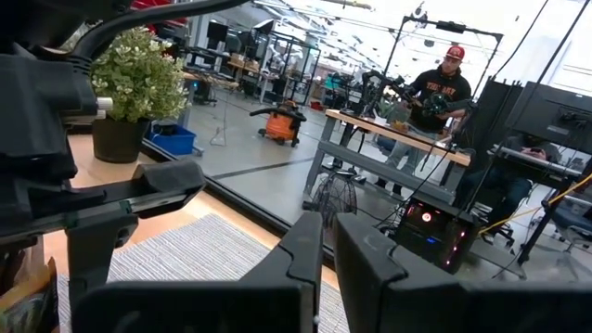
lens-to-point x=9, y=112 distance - 0.10 meters
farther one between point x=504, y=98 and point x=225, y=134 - point x=225, y=134
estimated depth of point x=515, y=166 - 2.37 meters
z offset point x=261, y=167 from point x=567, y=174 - 1.15 meters
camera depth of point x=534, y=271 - 2.53 meters
